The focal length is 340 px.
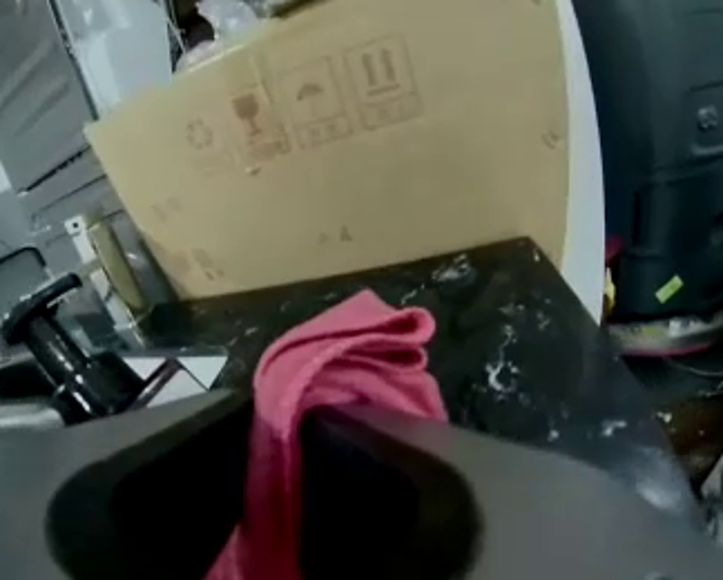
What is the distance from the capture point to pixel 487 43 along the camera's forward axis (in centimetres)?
22.7

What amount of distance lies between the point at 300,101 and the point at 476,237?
0.718 ft

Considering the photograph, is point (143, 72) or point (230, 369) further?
point (143, 72)

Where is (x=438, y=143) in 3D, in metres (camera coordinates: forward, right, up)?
(0.282, 0.072, 0.125)

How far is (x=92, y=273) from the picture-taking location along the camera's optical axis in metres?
0.345

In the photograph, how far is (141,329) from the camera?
391mm

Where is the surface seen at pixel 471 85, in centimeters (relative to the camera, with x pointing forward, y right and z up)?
(24.9, 9.9, 16.3)

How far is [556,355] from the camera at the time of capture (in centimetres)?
20.8

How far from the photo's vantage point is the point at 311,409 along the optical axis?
0.098 meters

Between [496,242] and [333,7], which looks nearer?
[333,7]

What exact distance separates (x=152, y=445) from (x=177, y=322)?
0.368 meters

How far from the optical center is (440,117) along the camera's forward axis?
267 mm

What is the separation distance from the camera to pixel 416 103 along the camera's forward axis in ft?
0.849

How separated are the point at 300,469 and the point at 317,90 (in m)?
0.268

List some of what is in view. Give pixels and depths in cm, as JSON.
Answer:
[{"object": "red cloth", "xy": [338, 364], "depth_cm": 10.8}]

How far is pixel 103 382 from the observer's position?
0.134 metres

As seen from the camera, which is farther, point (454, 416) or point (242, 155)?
point (242, 155)

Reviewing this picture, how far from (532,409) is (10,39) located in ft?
3.850
